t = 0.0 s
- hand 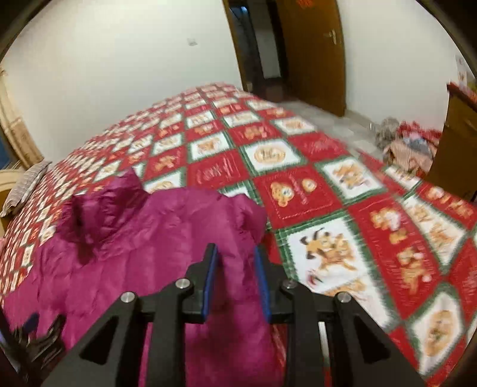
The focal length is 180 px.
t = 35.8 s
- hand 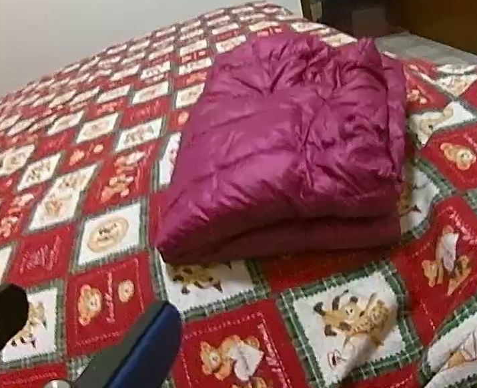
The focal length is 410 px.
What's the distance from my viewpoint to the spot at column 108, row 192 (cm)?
50.8

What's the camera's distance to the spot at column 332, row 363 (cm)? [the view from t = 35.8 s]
26.4

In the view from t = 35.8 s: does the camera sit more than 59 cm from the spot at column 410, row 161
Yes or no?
no

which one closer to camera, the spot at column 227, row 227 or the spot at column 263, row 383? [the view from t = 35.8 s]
spot at column 263, row 383

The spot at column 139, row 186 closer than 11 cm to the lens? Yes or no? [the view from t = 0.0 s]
no

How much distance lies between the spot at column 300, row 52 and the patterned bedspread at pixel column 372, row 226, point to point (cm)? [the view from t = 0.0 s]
242.6

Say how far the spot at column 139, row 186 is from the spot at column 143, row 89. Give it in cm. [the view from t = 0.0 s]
187.6

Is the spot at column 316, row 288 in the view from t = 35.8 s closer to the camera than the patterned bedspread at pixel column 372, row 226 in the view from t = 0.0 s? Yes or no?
no

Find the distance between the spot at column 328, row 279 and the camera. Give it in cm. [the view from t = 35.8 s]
31.2

